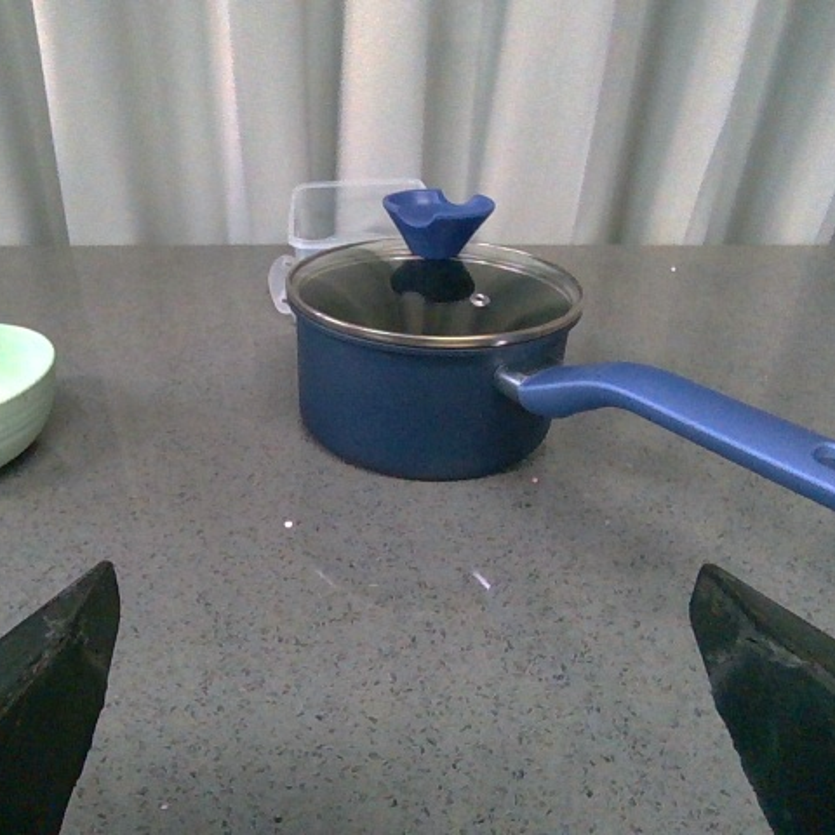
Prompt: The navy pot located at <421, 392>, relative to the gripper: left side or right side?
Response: Right.

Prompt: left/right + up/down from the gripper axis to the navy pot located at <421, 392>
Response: Right: 3.5 cm / down: 9.1 cm.

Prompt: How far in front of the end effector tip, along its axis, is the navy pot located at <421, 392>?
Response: 23.6 cm.

